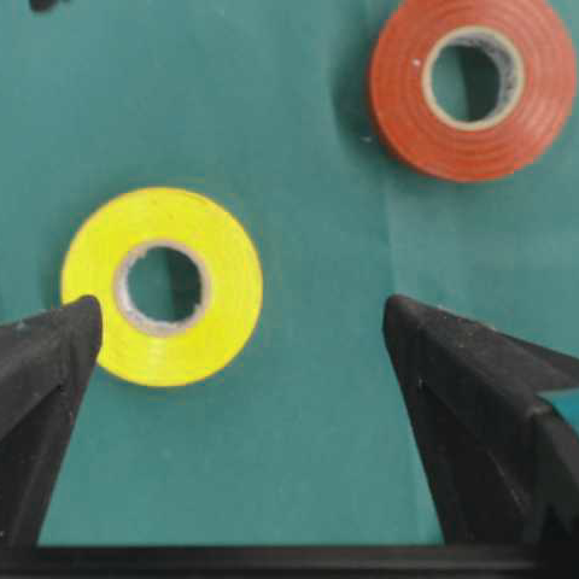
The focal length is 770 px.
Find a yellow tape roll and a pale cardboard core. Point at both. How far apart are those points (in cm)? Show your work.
Yellow tape roll: pixel (151, 352), depth ≈ 28.9 cm
Pale cardboard core: pixel (159, 328), depth ≈ 29.1 cm
Difference across the image ≈ 0.9 cm
Depth difference = 29.1 − 28.9 = 0.2 cm
Straight-line distance = √(difference across the image² + depth difference²) = √(0.9² + 0.2²) = 0.9 cm
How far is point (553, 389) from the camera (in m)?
0.105
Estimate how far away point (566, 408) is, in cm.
9.8
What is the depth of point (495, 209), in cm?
29.9
